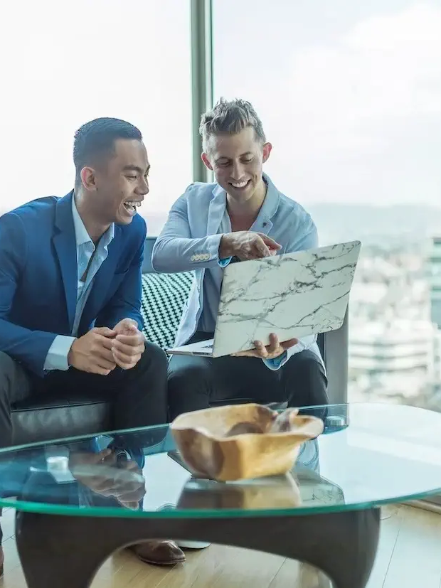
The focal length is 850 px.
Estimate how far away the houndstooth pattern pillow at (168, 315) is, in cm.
274.8
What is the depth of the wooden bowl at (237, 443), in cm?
128.4
